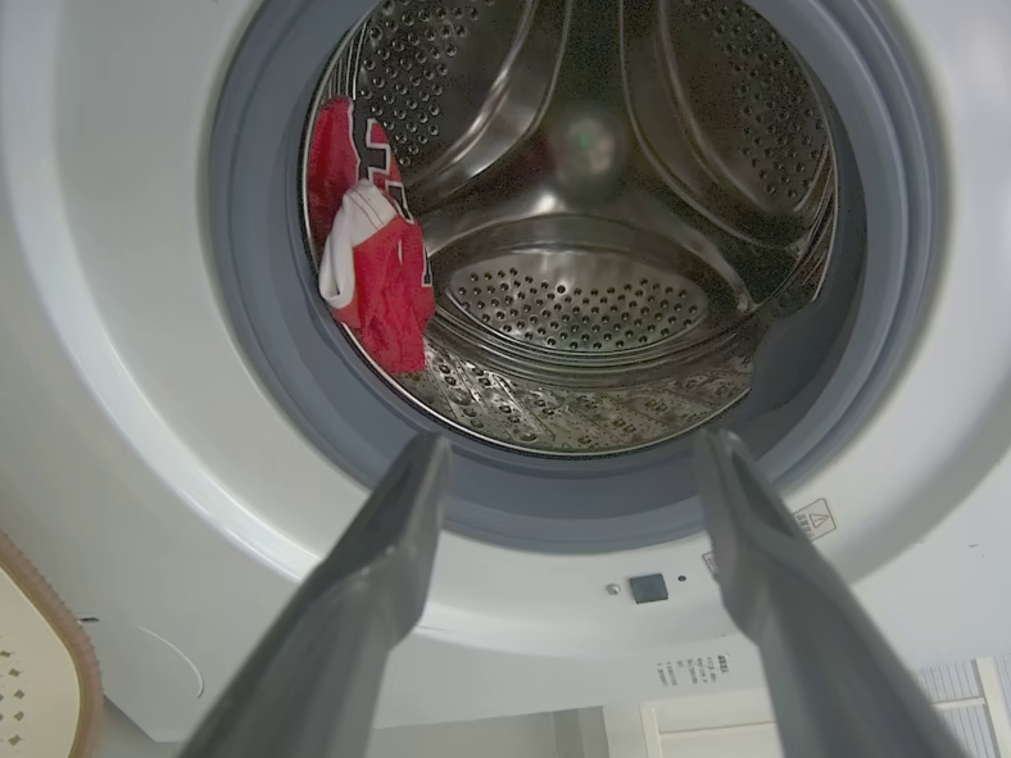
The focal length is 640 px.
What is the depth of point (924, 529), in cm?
36.0
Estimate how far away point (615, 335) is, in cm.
76.6
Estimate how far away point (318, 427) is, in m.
0.361
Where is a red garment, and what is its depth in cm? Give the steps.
Pixel: (367, 234)
Edges: (344, 99), (390, 372)
Apparent size = sqrt((390 - 344)^2 + (372 - 99)^2) = 277 px
Real size ≈ 18.5 cm
Distance = focal length * real size / apparent size = 640 * 18.5 / 277 = 42.7 cm
